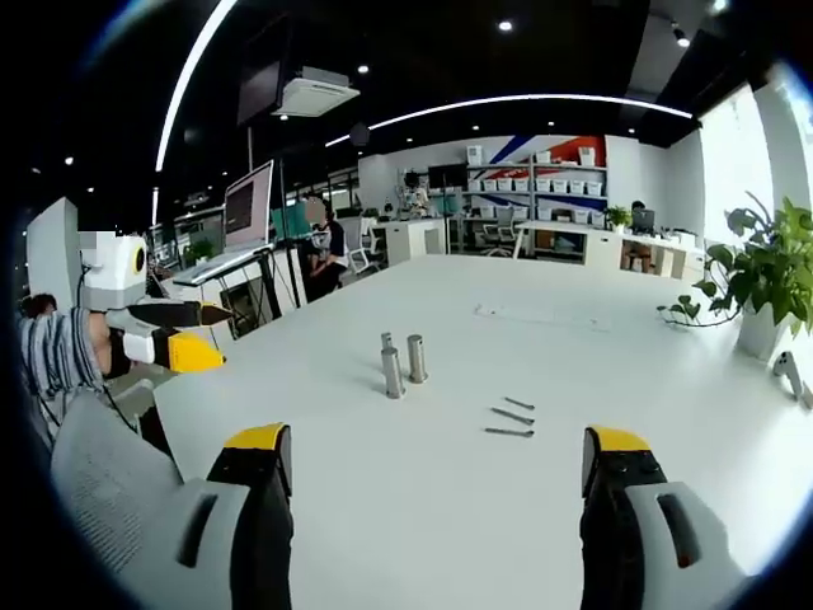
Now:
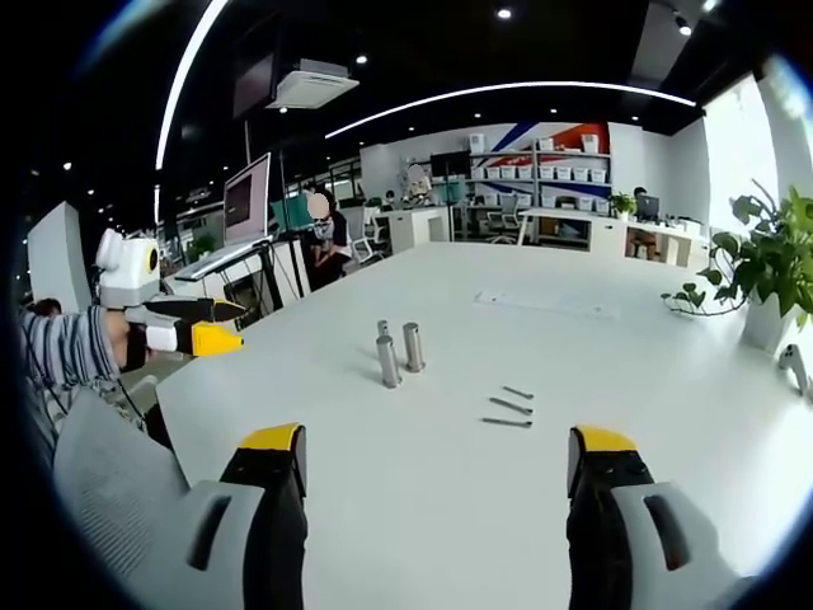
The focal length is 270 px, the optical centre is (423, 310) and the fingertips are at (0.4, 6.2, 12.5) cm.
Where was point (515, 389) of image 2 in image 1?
[516, 400]
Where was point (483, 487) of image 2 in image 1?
[487, 494]
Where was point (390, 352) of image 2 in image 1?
[395, 364]
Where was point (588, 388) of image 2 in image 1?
[587, 398]
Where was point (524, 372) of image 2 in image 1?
[523, 384]
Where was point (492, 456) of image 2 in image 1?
[495, 465]
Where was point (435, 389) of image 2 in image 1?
[437, 400]
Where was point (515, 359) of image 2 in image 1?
[514, 370]
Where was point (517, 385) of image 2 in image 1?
[518, 396]
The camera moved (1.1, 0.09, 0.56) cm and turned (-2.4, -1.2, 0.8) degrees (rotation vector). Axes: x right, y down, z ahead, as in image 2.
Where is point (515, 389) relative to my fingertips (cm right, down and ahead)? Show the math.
Match in image 1: (516, 400)
Lens distortion: small
Corrected for the turn = (516, 400) rotated by (2.4, 1.2, -0.8) degrees = (522, 387)
Shift in x = 522 - 515 = 7 px, too small to triangulate
Depth ~ 30.1 cm
Right of the camera ~ 11.1 cm
Down from the camera ~ 9.4 cm
Offset = (right, down, depth) - fingertips = (11.1, 9.4, 30.1) - (0.4, 6.2, 12.5) = (10.7, 3.2, 17.6) cm
Is that point where the fingertips would close? no
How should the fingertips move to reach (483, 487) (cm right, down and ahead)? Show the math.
Match in image 1: (487, 494)
Lens distortion: too large to triangulate
Depth ~ 19.0 cm
Right of the camera ~ 5.1 cm
Down from the camera ~ 15.1 cm
Offset = (right, down, depth) - fingertips = (5.1, 15.1, 19.0) - (0.4, 6.2, 12.5) = (4.7, 8.9, 6.5) cm
Is that point where the fingertips would close? no
